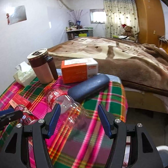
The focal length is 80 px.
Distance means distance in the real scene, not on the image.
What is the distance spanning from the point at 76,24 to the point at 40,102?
2.653 metres

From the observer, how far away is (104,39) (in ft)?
4.136

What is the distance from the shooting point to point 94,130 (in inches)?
6.41

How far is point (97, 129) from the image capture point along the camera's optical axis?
0.535ft

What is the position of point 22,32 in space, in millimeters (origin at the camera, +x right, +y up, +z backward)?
(-1035, 921, -834)

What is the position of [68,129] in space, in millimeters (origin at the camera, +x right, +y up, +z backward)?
(-36, -111, -168)

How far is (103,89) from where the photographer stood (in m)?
0.265

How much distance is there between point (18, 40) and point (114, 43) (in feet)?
5.271

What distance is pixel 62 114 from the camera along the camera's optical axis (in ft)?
0.497

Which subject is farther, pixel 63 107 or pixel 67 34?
pixel 67 34

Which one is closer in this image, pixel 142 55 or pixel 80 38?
pixel 142 55

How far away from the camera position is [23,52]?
3.352 feet

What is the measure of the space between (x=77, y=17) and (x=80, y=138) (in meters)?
2.842

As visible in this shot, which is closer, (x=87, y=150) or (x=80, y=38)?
(x=87, y=150)

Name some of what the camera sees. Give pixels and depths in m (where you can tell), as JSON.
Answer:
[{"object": "blue glasses case", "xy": [89, 88]}, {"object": "clear plastic bottle", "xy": [64, 102]}, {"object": "brown blanket", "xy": [132, 62], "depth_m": 0.444}]

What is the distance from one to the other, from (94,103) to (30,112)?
17.7cm

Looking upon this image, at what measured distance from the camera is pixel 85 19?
6.253ft

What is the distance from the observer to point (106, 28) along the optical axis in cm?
187.2
